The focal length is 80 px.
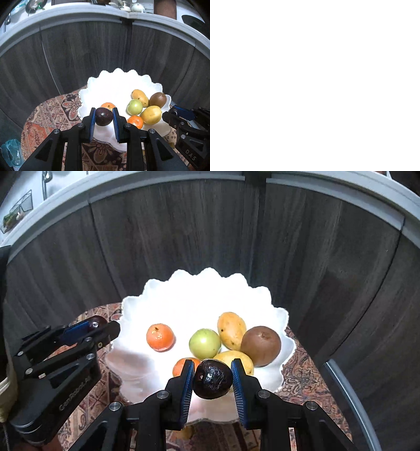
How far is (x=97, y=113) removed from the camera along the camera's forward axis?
0.105 meters

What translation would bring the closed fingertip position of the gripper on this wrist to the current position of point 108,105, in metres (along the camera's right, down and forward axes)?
(0.011, 0.007, 0.083)

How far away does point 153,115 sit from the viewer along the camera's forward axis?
6.87 inches

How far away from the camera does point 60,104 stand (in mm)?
261

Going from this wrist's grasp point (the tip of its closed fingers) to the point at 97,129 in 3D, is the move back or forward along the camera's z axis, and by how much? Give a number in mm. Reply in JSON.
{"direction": "forward", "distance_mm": 41}

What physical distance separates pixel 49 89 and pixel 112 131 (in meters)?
0.326

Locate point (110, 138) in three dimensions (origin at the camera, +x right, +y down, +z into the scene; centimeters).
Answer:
(1.4, 11.3, 16.2)

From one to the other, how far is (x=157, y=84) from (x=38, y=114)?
18.15 inches

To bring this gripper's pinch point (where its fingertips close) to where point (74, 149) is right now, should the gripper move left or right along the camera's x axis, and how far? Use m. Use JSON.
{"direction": "left", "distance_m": 0.022}

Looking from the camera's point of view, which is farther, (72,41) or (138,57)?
(138,57)

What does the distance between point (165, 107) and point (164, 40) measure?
288 millimetres

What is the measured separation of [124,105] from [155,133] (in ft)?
0.657

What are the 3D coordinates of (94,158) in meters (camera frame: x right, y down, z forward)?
(-0.025, 0.171, 0.145)

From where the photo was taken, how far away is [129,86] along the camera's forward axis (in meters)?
0.301

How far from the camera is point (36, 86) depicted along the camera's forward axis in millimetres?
264

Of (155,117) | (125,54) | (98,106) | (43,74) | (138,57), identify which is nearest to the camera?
(155,117)

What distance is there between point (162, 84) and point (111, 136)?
1.199 feet

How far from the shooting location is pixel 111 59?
0.452m

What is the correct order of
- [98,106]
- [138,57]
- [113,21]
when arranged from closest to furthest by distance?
[98,106] < [113,21] < [138,57]

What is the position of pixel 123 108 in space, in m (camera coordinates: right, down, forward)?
(0.062, 0.061, 0.251)

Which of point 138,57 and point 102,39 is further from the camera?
point 138,57

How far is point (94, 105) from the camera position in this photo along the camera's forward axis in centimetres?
23.2

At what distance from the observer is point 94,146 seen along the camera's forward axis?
0.169 m

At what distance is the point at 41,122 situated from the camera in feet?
0.650

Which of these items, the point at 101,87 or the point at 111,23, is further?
the point at 111,23

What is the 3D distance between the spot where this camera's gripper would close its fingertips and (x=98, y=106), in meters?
0.113

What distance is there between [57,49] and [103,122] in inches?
12.00
